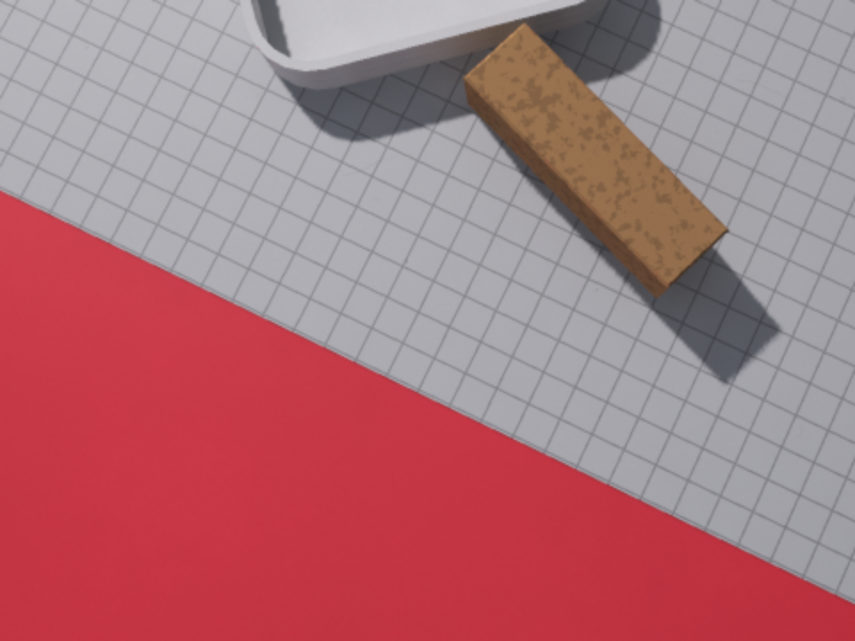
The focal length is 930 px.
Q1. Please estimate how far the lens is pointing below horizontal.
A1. roughly 81 deg

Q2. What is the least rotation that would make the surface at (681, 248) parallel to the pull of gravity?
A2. roughly 90 deg

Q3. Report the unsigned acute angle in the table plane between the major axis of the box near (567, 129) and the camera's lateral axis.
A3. roughly 47 deg

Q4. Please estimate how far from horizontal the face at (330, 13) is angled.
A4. roughly 0 deg

